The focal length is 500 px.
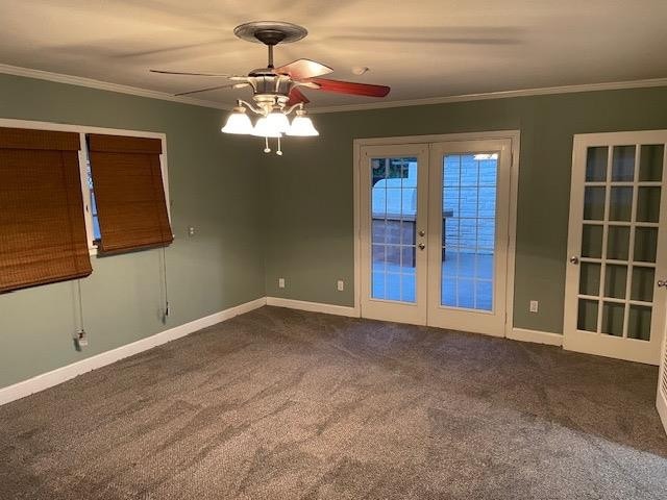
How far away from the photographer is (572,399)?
11.4 feet

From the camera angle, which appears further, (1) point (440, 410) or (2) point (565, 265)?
(2) point (565, 265)

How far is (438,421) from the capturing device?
321 centimetres

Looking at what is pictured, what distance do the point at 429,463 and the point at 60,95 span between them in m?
3.59

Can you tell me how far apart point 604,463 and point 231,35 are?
10.0 ft

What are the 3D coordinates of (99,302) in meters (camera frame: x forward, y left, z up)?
(4.10, 1.92, -0.43)

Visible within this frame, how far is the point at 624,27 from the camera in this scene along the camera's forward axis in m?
2.49

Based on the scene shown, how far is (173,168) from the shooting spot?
468cm

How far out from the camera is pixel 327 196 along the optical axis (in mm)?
5477

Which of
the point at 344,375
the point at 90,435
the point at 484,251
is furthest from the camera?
the point at 484,251

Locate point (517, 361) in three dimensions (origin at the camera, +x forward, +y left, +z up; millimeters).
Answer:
(4164, -1530, -932)

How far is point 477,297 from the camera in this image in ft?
16.0

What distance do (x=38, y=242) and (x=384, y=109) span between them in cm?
330

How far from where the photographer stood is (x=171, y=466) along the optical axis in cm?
274

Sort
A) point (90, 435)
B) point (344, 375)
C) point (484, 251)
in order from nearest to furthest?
1. point (90, 435)
2. point (344, 375)
3. point (484, 251)

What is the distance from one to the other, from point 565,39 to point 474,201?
2.14m

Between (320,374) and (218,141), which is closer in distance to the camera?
(320,374)

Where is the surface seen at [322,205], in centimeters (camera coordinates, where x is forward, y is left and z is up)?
(552, 12, 49)

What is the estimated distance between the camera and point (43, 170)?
359 cm

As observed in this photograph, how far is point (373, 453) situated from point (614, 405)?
1758mm

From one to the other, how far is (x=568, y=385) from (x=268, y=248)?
3511mm

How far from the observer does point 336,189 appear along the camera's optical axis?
5.42 meters
